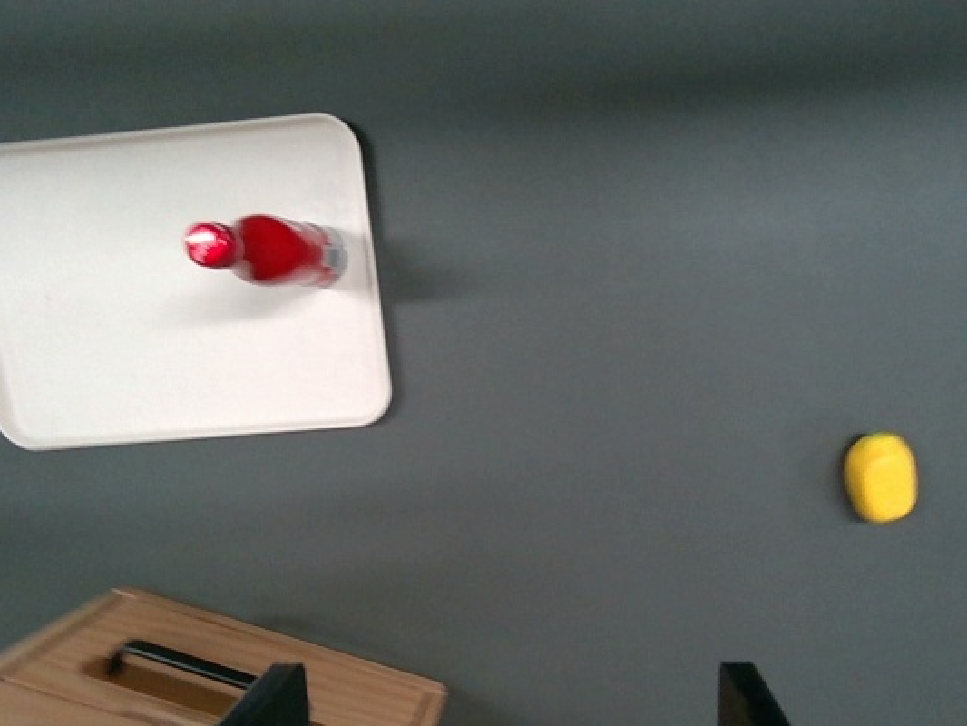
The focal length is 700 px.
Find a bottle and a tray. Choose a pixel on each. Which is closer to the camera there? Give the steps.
Bottle: pixel (265, 249), depth ~ 47.3 cm
Tray: pixel (142, 347), depth ~ 63.2 cm
Compare the depths: 47.3 < 63.2
Answer: bottle
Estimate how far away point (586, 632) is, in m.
0.67
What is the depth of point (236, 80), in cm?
58.1
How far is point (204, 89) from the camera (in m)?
0.58
